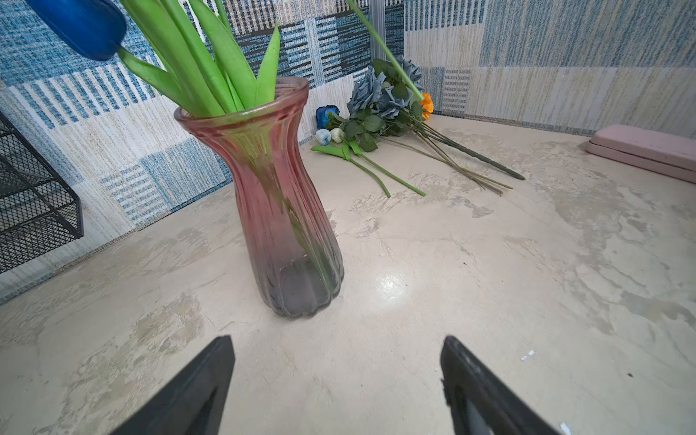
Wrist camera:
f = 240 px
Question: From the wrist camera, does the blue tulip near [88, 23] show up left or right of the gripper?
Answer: left

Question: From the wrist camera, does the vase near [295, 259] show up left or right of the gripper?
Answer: left

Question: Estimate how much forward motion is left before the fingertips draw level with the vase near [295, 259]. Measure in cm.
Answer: 12.9 cm

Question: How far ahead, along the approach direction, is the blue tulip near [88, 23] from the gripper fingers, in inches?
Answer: 4.0 in

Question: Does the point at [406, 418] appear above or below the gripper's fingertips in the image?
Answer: below

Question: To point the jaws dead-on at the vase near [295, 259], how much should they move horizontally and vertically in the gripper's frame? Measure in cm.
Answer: left: 3.5 cm; down: 5.6 cm

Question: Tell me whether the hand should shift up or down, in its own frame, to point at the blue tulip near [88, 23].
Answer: up

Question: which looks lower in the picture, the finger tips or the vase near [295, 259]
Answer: the finger tips

